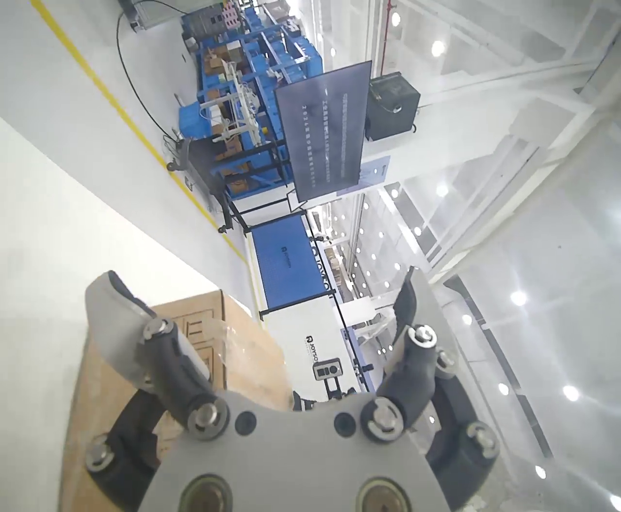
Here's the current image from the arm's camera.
> Which one is closer up, the spot at (76, 142) or the spot at (440, 45)?
The spot at (76, 142).
> What depth would a depth sensor at the camera report for the spot at (147, 139)? Give it in m.
About 1.8 m.
> Guess how far the spot at (489, 40) is from the lens. Give it in m.
About 2.9 m.
> Measure the spot at (147, 139) to the spot at (468, 55), straight line. Give it in m.
About 4.6 m.
> Depth of the spot at (421, 169) from the viewer? Give it in m.
About 3.7 m.
> What distance is the spot at (480, 132) from the camera at? Give it in m.
About 3.3 m.
> How far is the spot at (440, 45) to the spot at (76, 142)? Give it in m.
About 5.1 m.
> Say the depth of the spot at (468, 55). Give it in m.
About 3.2 m.
